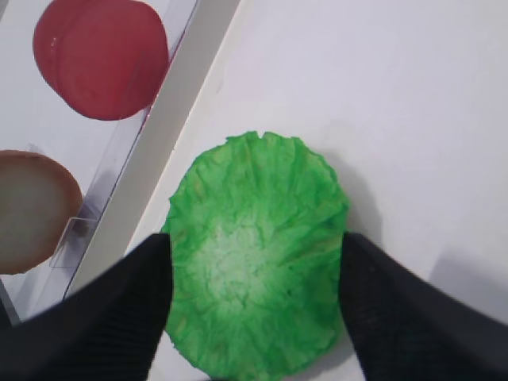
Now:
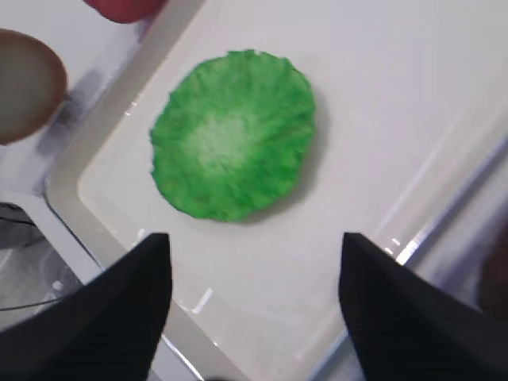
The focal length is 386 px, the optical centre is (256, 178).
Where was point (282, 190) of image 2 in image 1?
[322, 343]
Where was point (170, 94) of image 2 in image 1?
[170, 198]
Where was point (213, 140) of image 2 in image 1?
[224, 259]
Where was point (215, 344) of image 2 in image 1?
out of view
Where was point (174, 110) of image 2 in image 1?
[176, 220]
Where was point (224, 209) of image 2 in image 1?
[249, 369]
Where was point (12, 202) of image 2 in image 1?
hidden
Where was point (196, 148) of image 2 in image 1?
[205, 272]
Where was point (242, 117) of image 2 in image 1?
[255, 225]
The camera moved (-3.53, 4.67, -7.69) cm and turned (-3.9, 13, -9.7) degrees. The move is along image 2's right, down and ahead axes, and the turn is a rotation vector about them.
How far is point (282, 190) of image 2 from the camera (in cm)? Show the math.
Same point in image 1: (322, 343)
Lens distortion: small
Corrected for the turn = (322, 343) rotated by (3.9, -13, 9.7) degrees = (208, 313)
Shift in y = 313 - 190 = 123 px
Pixels from centre = 313 - 178 = 135 px
Depth = (focal length · move down - pixels from centre · move ahead) / shift = (386 · 4.67 - 135 · (-7.69)) / 123 = (1802.62 - (-1038.15)) / 123 = 2840.77 / 123 = 23.1 cm
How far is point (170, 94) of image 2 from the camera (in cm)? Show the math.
Same point in image 1: (170, 198)
Lens distortion: small
Corrected for the turn = (170, 198) rotated by (3.9, -13, 9.7) degrees = (72, 148)
Shift in x = 72 - 170 = -98 px
Pixels from centre = 72 - 256 = -184 px
Depth = (focal length · move right - pixels from centre · move ahead) / shift = (386 · (-3.53) - (-184) · (-7.69)) / (-98) = (-1362.58 - 1414.96) / (-98) = -2777.54 / (-98) = 28.3 cm
